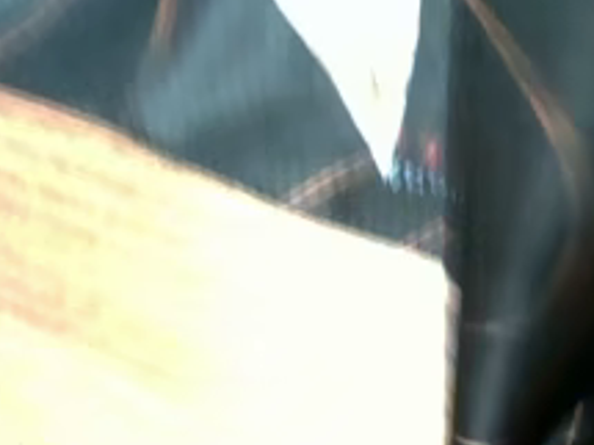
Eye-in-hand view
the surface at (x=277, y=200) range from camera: 6.0 in
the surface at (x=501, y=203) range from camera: 4.9 in
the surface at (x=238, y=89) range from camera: 5.6 in
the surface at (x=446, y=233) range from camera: 5.3 in
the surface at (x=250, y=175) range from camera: 6.0 in
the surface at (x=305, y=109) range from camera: 5.4 in
